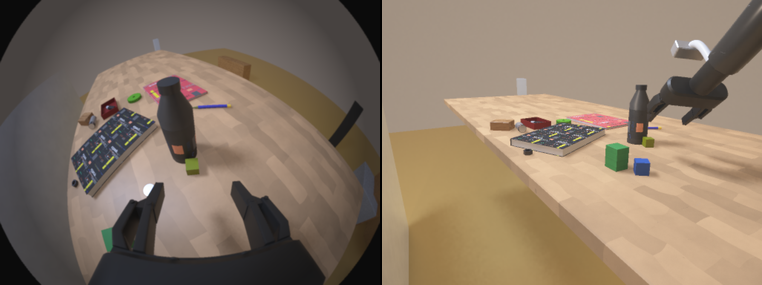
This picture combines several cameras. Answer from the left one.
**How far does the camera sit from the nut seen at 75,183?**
22.6 centimetres.

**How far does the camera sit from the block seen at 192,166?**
22.2 centimetres.

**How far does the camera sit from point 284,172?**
21.2 centimetres.

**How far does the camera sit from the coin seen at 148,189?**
22.3 centimetres.

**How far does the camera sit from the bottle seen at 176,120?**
16.5 centimetres.

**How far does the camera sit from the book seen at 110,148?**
27.2 centimetres.

